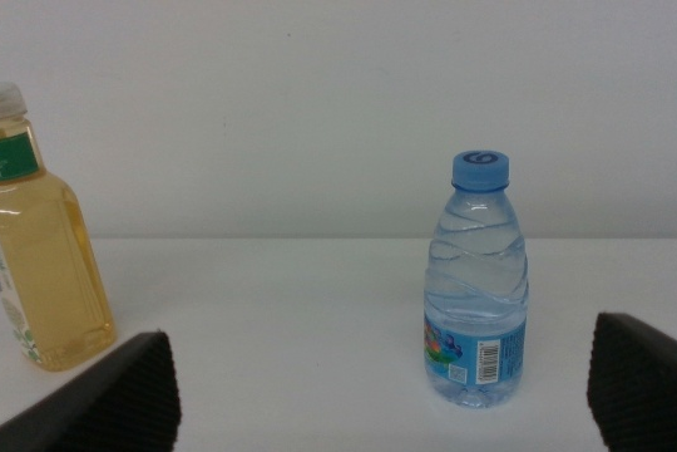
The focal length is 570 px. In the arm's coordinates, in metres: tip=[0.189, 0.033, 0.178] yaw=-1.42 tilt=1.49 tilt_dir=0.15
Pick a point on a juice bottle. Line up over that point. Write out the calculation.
Juice bottle: pixel (25, 251)
Spot straight below the gripper: below the picture
Gap right in the picture ≈ -0.236 m
Gap up in the picture ≈ 0.251 m
Picture right, in the arm's axes = (cos(yaw), sin(yaw)) = (cos(-1.42), sin(-1.42)) = (0.150, -0.989)
Picture up, in the arm's axes = (-sin(yaw), cos(yaw)) = (0.989, 0.150)
Move = gap right × picture right + gap up × picture up = -0.236 × (0.150, -0.989) + 0.251 × (0.989, 0.150) = (0.213, 0.271) m
Target = tip + move = (0.189, 0.033) + (0.213, 0.271) = (0.402, 0.304) m
Length of the move = √(0.213² + 0.271²) = 0.345 m
Already lined up (within 0.02 m)? 0.345 ≥ 0.02, so no
